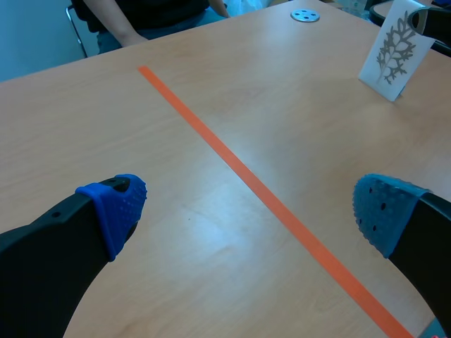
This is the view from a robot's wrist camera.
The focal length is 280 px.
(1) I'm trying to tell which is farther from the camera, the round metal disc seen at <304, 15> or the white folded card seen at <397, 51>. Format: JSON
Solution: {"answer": "round metal disc"}
